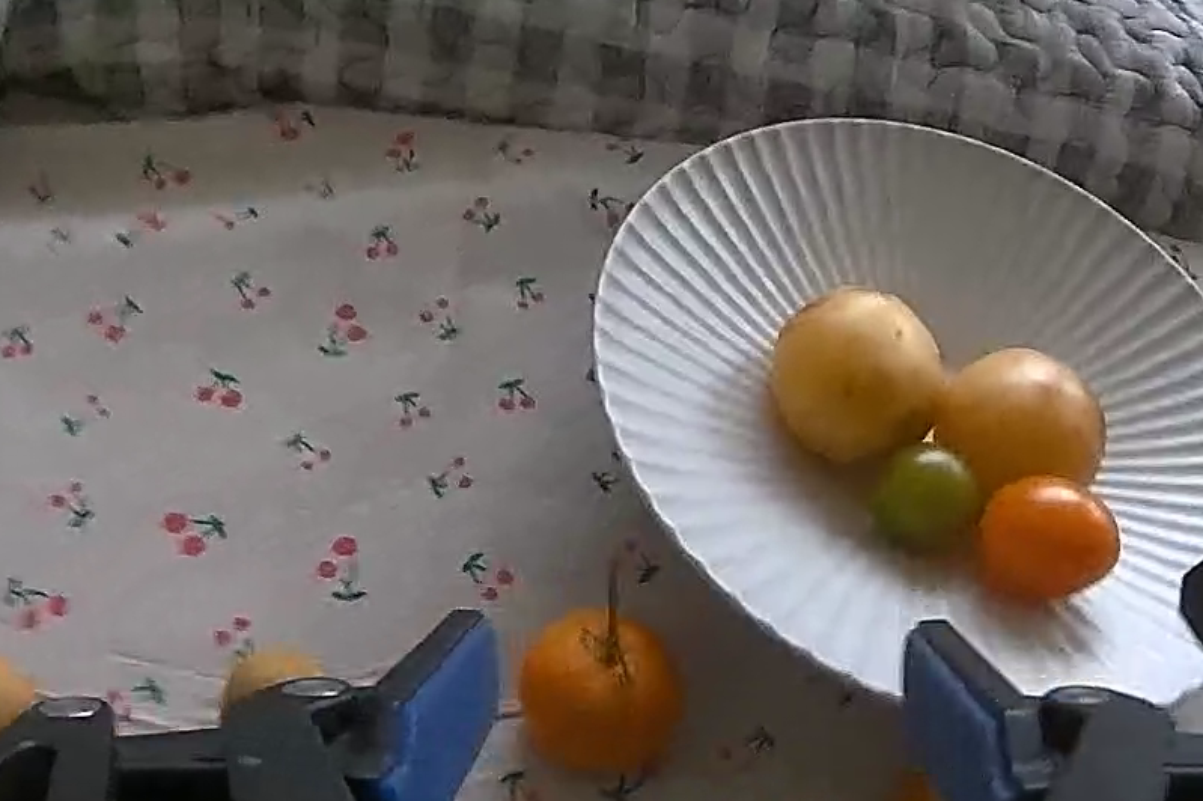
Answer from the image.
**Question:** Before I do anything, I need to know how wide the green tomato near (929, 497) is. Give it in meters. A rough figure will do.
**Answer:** 0.03

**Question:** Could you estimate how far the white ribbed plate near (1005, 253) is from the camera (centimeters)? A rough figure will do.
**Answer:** 37

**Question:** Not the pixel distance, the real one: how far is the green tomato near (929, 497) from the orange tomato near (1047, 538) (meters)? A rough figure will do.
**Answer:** 0.03

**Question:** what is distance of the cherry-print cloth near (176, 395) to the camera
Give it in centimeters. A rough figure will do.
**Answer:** 29

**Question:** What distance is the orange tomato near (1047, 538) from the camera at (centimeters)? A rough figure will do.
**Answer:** 28

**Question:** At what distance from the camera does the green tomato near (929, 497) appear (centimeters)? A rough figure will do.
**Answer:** 29

